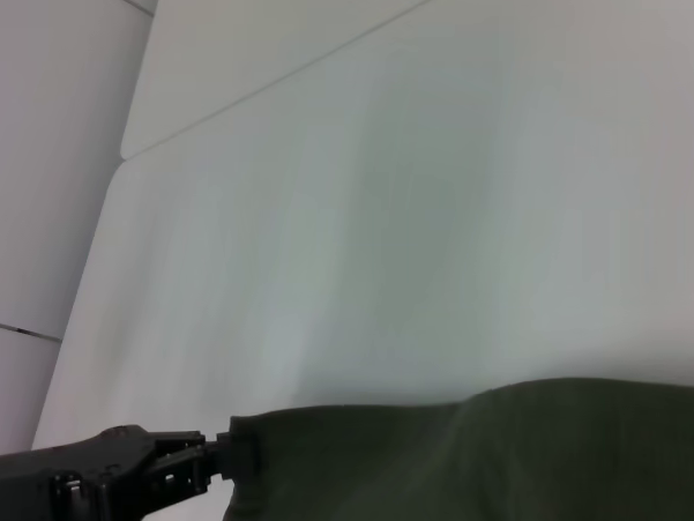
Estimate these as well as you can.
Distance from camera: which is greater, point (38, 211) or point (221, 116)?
point (38, 211)

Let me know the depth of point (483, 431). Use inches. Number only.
10.7

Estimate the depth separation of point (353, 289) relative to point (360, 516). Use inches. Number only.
3.7

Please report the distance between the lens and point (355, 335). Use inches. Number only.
15.0

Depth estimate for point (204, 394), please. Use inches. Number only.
19.1

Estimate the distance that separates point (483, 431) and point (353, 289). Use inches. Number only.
5.6

